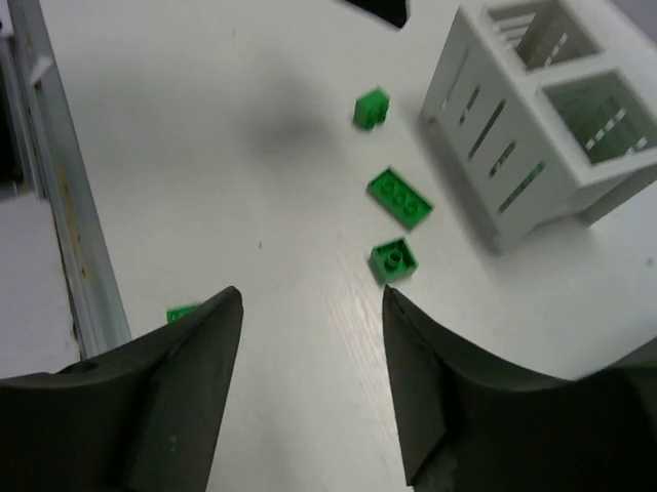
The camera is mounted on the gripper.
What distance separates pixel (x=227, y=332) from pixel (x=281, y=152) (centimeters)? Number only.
33.4
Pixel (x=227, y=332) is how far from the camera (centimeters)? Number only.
12.4
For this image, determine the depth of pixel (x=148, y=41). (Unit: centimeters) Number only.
48.6
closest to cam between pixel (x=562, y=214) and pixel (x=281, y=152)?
pixel (x=562, y=214)
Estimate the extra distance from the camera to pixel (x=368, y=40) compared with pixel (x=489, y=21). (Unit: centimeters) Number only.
16.7
